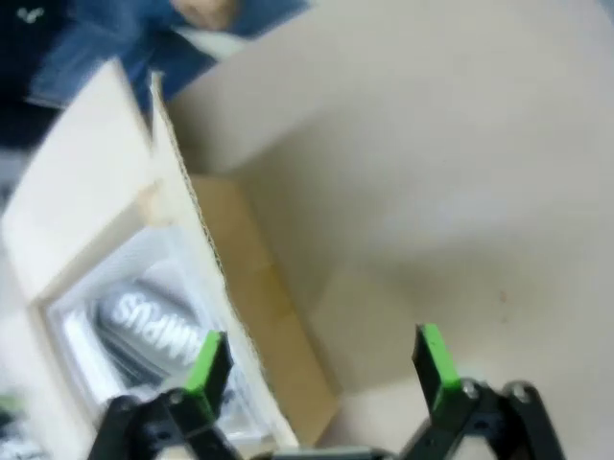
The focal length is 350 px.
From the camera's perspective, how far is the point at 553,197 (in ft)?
0.77

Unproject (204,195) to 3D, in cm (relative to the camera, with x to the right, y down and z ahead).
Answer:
(-8.8, -3.7, 28.8)

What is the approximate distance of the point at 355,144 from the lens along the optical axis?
0.968 ft

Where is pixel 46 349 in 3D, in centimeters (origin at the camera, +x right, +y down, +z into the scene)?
(-37.6, 16.0, 38.1)

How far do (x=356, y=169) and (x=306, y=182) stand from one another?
48mm

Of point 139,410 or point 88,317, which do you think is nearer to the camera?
point 139,410

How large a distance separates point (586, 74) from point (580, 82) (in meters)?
0.01

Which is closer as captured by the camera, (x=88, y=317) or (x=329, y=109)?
(x=329, y=109)

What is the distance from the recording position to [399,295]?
0.30 metres

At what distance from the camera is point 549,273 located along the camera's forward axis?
24.3 centimetres

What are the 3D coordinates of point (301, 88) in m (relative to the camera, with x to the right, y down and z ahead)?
(-0.006, -0.141, 0.307)

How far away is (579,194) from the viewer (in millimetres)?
226

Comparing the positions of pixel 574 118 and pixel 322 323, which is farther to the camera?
pixel 322 323

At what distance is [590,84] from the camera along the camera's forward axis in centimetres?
20.8

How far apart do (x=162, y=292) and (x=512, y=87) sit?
40.1cm

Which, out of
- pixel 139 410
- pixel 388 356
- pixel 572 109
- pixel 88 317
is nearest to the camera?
pixel 139 410

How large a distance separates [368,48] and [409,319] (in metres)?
0.25

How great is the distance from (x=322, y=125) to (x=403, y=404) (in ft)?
0.91

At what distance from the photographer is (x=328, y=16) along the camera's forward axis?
288mm

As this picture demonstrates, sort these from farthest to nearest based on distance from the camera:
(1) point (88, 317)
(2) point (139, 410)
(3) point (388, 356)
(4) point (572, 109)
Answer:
(1) point (88, 317), (3) point (388, 356), (4) point (572, 109), (2) point (139, 410)

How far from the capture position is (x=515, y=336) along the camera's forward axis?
10.16 inches

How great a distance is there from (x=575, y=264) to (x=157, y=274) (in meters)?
0.41

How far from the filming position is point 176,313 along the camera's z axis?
35.2 cm
